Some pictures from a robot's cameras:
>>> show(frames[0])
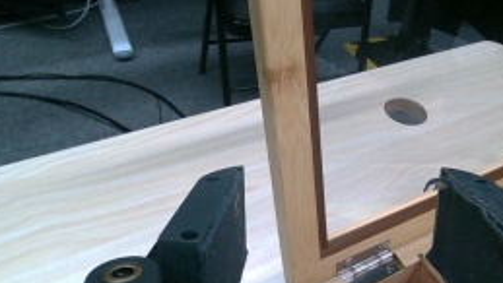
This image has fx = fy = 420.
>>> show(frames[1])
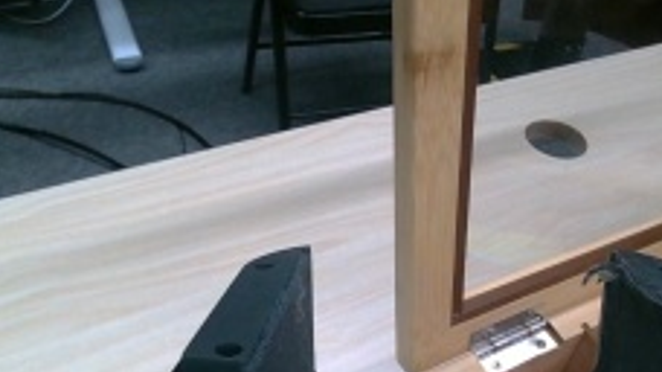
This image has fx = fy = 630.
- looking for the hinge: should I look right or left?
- right
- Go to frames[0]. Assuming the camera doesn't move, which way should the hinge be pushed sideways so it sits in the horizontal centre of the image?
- left
